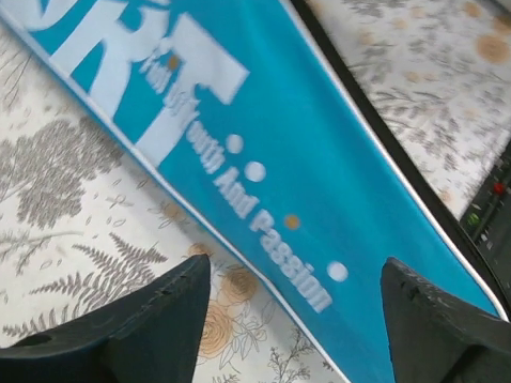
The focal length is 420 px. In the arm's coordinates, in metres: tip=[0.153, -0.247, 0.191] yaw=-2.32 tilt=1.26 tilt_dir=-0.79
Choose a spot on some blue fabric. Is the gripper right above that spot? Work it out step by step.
Blue fabric: pixel (196, 69)
Going straight down, the gripper lands at: (264, 327)
Gap right in the picture: about -0.057 m
Gap up in the picture: about 0.157 m
Picture right, in the arm's axes = (cos(yaw), sin(yaw)) = (cos(-2.32), sin(-2.32)) = (-0.681, -0.732)
Picture up, in the arm's axes = (-sin(yaw), cos(yaw)) = (0.732, -0.681)
Move = gap right * picture right + gap up * picture up = -0.057 * (-0.681, -0.732) + 0.157 * (0.732, -0.681) = (0.154, -0.065) m
New position = tip + move = (0.153, -0.247) + (0.154, -0.065) = (0.307, -0.312) m
Distance to move = sqrt(0.154^2 + (-0.065)^2) = 0.167 m
Lined up (within 0.02 m)? 0.167 >= 0.02, so no
